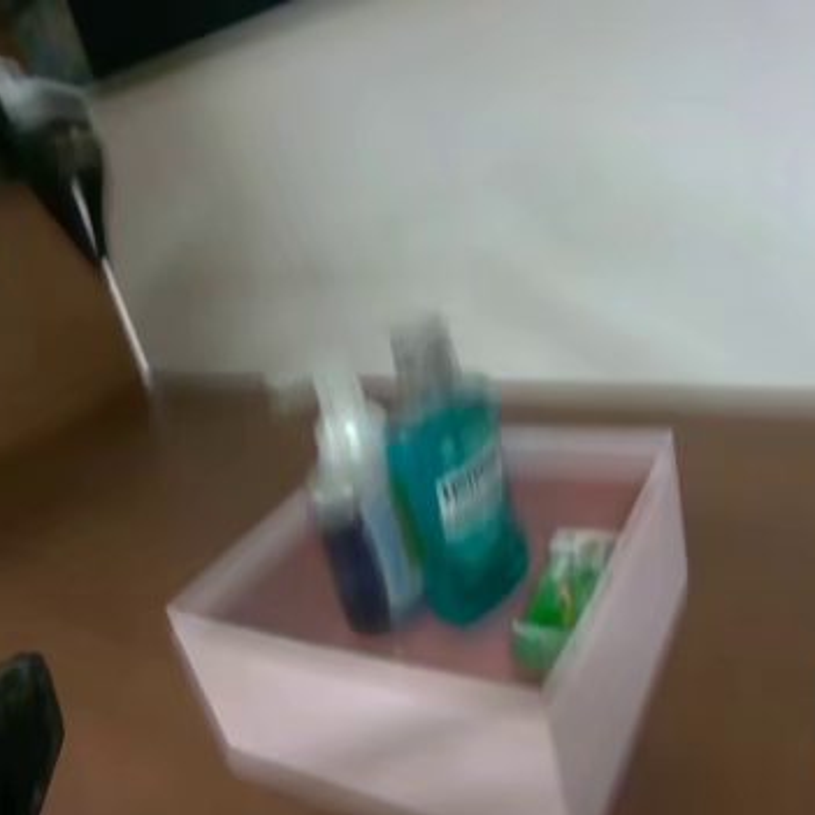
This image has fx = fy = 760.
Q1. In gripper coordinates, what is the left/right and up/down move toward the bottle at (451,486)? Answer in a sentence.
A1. To center the bottle at (451,486) on the tool axis, the gripper moves 1 centimetre right and 13 centimetres down.

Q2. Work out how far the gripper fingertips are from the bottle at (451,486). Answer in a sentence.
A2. The Euclidean distance from the gripper fingertips to the bottle at (451,486) is 31 centimetres.

